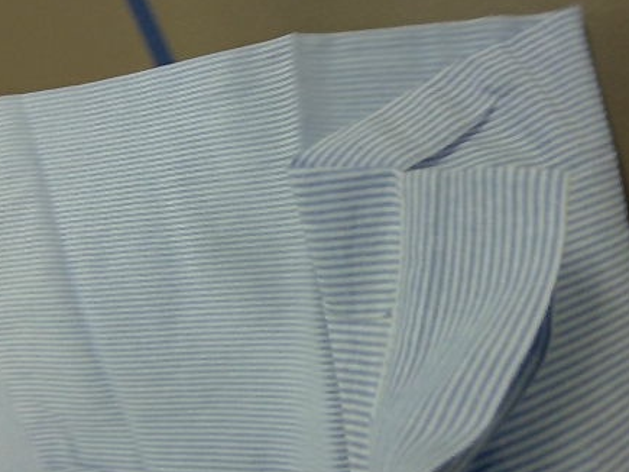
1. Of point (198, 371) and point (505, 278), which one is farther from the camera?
point (198, 371)
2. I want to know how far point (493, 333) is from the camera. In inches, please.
7.1 inches
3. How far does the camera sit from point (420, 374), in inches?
7.3 inches
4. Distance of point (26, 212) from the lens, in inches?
12.3 inches
